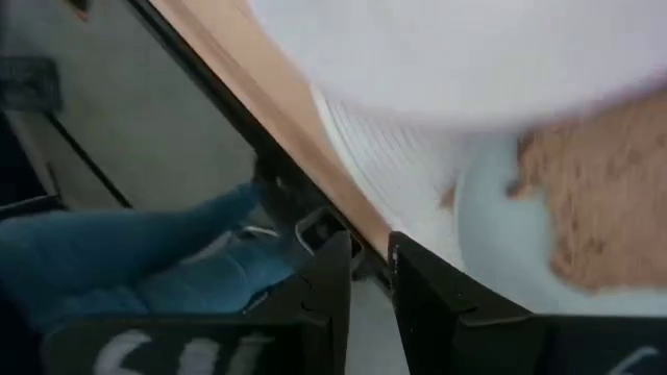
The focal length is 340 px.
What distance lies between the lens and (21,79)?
1.928m

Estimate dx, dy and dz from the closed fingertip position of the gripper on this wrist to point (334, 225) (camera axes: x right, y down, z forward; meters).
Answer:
(-0.013, 0.007, 0.141)

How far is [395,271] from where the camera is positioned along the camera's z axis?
89 mm

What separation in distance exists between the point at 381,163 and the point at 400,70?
9.3cm

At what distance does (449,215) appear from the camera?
216 mm

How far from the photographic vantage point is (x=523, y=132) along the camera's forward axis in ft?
0.554

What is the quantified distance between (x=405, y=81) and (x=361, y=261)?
151 millimetres

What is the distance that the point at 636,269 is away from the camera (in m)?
0.165

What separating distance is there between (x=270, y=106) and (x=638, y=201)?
23.5cm

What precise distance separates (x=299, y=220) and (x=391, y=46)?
134mm

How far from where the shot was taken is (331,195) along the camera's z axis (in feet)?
0.865

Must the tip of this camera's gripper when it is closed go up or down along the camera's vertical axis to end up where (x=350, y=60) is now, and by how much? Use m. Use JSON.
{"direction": "up", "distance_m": 0.075}

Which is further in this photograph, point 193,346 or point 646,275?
point 646,275

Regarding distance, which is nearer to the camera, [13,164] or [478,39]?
[478,39]

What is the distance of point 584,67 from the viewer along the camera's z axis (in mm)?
103

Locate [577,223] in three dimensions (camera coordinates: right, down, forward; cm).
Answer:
(12.5, 1.7, 17.3)

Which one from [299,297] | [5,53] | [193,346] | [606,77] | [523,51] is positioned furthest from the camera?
[5,53]

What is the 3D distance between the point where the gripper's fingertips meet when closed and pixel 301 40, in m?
0.093

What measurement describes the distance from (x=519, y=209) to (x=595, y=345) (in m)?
0.168

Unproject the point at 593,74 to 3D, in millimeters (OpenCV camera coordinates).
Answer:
(76, -35, 99)

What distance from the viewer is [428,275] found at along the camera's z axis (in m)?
0.074

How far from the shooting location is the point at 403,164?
0.730ft

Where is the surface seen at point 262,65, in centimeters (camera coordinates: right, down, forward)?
(-5.8, -9.7, 26.0)

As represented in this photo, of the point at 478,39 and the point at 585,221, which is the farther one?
the point at 585,221

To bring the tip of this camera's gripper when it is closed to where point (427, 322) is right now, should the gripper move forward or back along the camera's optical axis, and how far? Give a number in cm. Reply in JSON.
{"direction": "back", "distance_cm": 4.1}

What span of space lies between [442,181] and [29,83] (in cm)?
262.7

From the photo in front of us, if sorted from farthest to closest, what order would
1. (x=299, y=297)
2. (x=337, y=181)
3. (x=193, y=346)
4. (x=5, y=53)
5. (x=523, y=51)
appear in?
(x=5, y=53)
(x=337, y=181)
(x=523, y=51)
(x=299, y=297)
(x=193, y=346)
